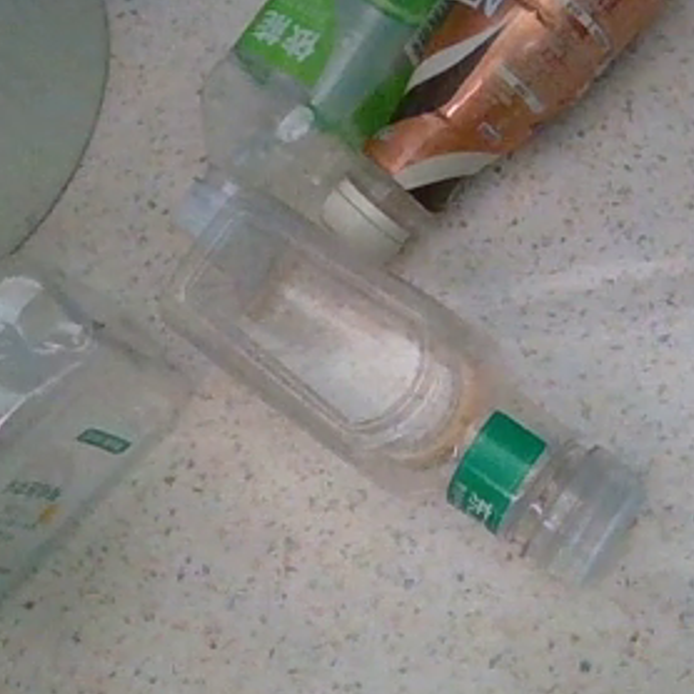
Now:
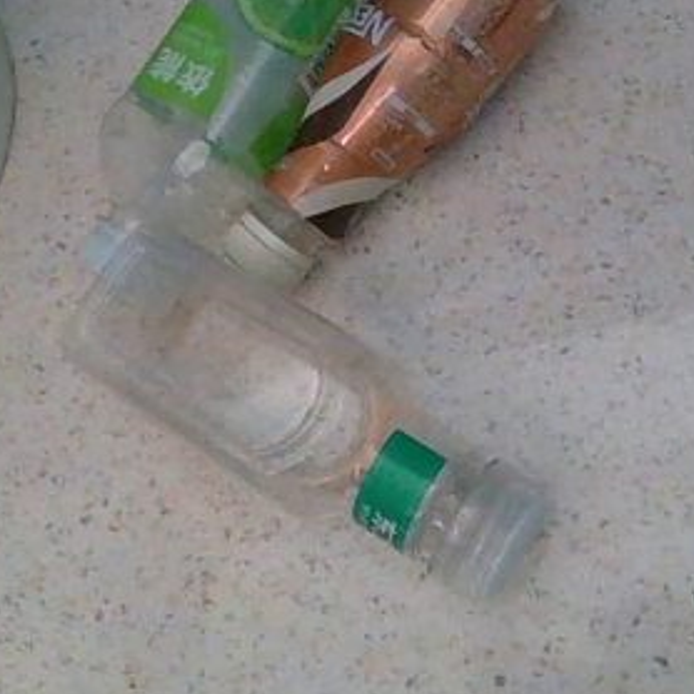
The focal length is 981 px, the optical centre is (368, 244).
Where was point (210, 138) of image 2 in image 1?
[314, 104]
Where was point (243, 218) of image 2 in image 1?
[341, 186]
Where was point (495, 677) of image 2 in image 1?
[580, 663]
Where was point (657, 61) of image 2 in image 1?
out of view
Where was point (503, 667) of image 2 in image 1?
[588, 654]
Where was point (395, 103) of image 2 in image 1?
[506, 77]
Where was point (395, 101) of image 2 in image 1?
[506, 75]
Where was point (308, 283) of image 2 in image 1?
[403, 254]
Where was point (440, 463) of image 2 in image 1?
[540, 447]
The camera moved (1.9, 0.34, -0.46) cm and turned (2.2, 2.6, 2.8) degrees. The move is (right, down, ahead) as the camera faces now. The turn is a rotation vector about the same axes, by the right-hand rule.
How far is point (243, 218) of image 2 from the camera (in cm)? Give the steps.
In image 1: (341, 186)
Lens distortion: small
Without the rotation = (341, 186) rotated by (-2.2, -2.6, -2.8) degrees = (295, 226)
Disparity in x = 295 - 243 = 52 px
Pixels from centre = 295 - 368 = -73 px
Depth = (focal length * move right - pixels from centre * move ahead) / disparity = (981 * 1.9 - (-73) * (-0.46)) / 52 = (1863.9 - 33.58) / 52 = 1830.32 / 52 = 35.2 cm
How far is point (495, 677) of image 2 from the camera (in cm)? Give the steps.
In image 1: (580, 663)
Lens distortion: small
Without the rotation = (580, 663) rotated by (-2.2, -2.6, -2.8) degrees = (558, 694)
Disparity in x = 558 - 495 = 63 px
Pixels from centre = 558 - 368 = 190 px
Depth = (focal length * move right - pixels from centre * move ahead) / disparity = (981 * 1.9 - 190 * (-0.46)) / 63 = (1863.9 - (-87.4)) / 63 = 1951.3 / 63 = 31.0 cm
